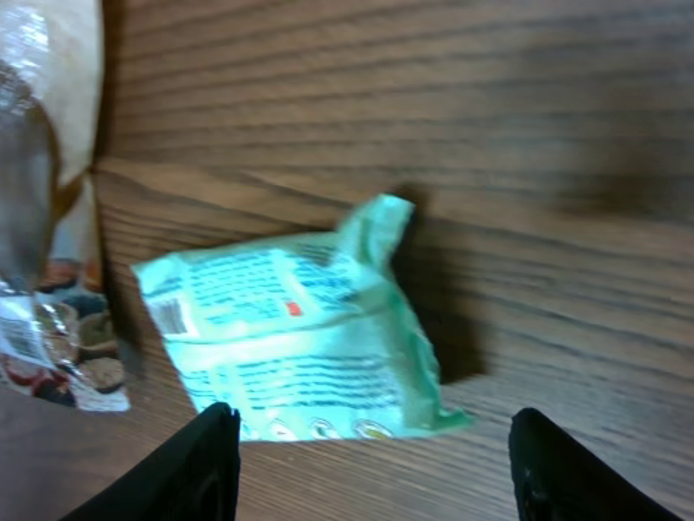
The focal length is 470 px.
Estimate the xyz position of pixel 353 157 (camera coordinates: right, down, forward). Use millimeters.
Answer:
(2, -33, 150)

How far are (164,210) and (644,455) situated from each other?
19.3 centimetres

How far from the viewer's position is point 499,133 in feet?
0.418

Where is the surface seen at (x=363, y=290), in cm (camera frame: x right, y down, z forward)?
(0.5, 0.8, 12.9)

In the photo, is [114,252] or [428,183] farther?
[114,252]

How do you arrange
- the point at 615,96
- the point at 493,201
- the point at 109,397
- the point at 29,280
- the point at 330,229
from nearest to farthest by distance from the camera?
the point at 615,96
the point at 493,201
the point at 330,229
the point at 29,280
the point at 109,397

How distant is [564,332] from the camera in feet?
0.445

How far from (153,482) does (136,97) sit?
0.159 meters

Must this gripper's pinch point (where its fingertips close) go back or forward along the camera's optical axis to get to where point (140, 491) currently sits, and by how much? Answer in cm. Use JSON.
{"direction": "back", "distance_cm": 3.1}

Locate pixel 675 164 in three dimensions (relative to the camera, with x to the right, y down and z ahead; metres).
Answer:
(0.083, -0.024, 0.110)

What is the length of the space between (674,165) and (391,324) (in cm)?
8.4

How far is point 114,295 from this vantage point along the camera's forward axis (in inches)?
8.95

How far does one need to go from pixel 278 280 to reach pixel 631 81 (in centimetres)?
11.0

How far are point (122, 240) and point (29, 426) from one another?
175 mm

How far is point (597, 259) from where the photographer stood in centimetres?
12.5

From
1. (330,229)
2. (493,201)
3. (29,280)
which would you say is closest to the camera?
(493,201)

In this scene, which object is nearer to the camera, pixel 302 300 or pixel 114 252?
pixel 302 300

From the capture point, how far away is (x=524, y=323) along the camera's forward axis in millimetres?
141

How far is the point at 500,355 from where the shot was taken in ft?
0.484

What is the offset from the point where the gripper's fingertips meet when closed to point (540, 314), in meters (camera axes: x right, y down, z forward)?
(0.050, -0.018, 0.043)

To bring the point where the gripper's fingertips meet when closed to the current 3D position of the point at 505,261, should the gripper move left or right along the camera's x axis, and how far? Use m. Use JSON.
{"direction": "right", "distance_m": 0.039}

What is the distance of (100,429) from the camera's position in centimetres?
27.0

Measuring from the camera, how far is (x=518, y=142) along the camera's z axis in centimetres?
12.6

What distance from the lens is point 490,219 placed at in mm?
136

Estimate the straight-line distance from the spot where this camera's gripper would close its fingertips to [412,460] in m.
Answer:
0.094

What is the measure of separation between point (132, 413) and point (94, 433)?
0.042 metres

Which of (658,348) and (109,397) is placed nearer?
(658,348)
